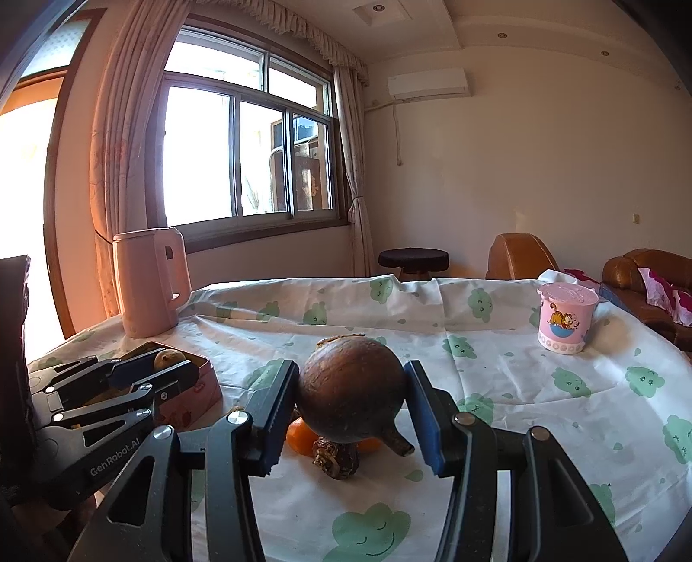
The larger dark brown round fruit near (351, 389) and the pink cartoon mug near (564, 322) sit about 34.6 centimetres from each other.
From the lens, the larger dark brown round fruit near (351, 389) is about 9.5 centimetres away.
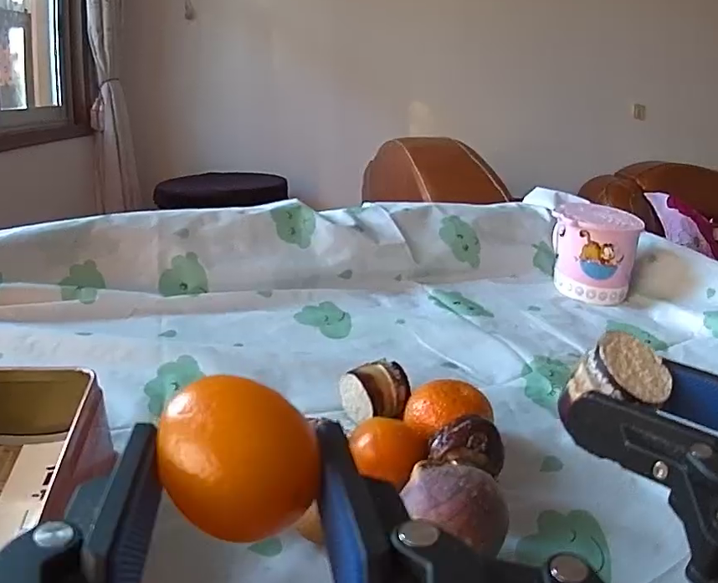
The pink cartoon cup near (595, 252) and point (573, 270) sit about 3.3 centimetres from each other.
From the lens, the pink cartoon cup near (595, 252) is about 46.9 centimetres away.
